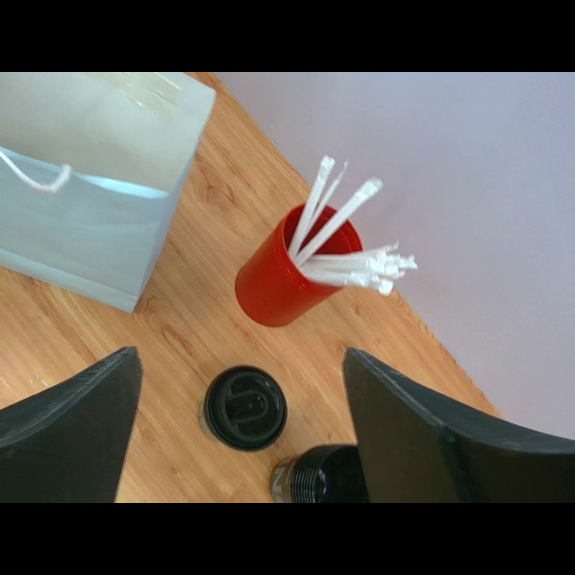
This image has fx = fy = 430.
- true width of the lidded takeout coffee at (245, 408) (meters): 0.09
